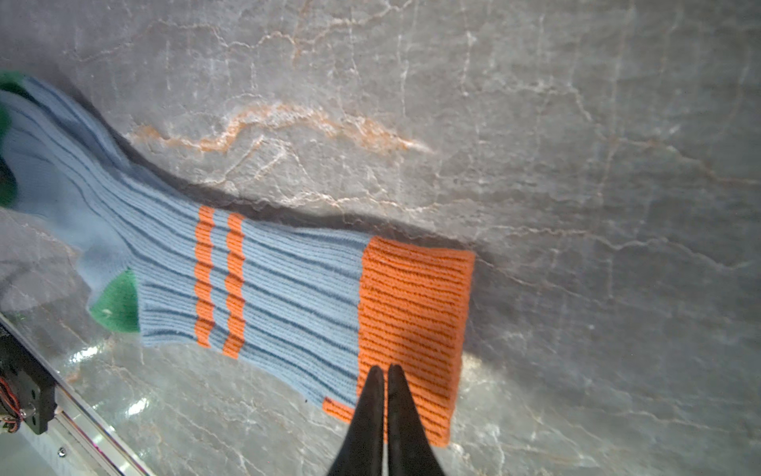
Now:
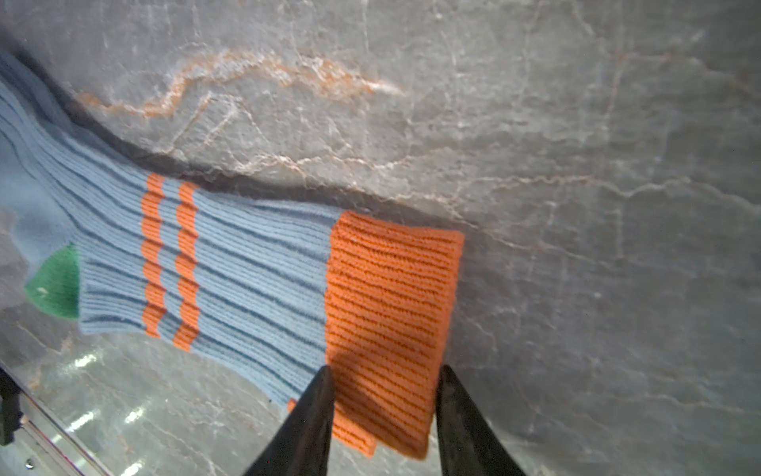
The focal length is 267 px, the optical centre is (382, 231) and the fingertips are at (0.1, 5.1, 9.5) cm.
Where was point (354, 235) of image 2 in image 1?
[382, 257]
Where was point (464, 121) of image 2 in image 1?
[484, 179]
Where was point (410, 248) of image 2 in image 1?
[430, 267]
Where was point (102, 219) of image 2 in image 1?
[158, 246]
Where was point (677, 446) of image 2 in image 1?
[655, 455]
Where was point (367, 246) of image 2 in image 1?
[393, 266]
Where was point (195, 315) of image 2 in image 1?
[242, 327]
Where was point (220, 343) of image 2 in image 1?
[264, 350]
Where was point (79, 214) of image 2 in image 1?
[137, 243]
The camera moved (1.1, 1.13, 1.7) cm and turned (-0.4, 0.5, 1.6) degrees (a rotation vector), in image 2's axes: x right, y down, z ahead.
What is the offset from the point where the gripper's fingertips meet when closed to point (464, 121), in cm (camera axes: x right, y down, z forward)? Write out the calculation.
In image 1: (484, 179)
Lens distortion: small
Corrected for the turn = (484, 179) rotated by (0.4, -0.5, -1.6) degrees = (480, 174)
Shift in y = 174 − 121 = 53 px
Pixels from centre = 174 − 231 = -57 px
Depth = (focal length × move down − pixels from centre × move ahead) ÷ shift = (267 × 1.13 − (-57) × 1.7) ÷ 53 = (301.71 − (-96.9)) ÷ 53 = 398.61 ÷ 53 = 7.5 cm
Right of the camera ≈ 2.3 cm
Down from the camera ≈ -2.9 cm
From the fingertips = (right, down, depth) − fingertips = (2.3, -2.9, 7.5) − (0.1, 5.1, 9.5) = (2.2, -8.0, -2.0) cm
Between the fingers? no
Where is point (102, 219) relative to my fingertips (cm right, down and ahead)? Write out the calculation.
In image 1: (158, 246)
Lens distortion: small
Corrected for the turn = (158, 246) rotated by (0.4, -0.5, -1.6) degrees = (155, 251)
Shift in x = 155 − 102 = 53 px
Pixels from centre = 155 − 382 = -227 px
Depth = (focal length × move right − pixels from centre × move ahead) ÷ shift = (267 × 1.1 − (-227) × 1.7) ÷ 53 = (293.7 − (-385.9)) ÷ 53 = 679.6 ÷ 53 = 12.8 cm
Right of the camera = (x − centre x) × depth ÷ focal length = (102 − 382) × 12.8 ÷ 267 = -13.4 cm
Down from the camera = (y − centre y) × depth ÷ focal length = (219 − 231) × 12.8 ÷ 267 = -0.6 cm
From the fingertips = (right, down, depth) − fingertips = (-13.4, -0.6, 12.8) − (0.1, 5.1, 9.5) = (-13.5, -5.7, 3.3) cm
Between the fingers? no
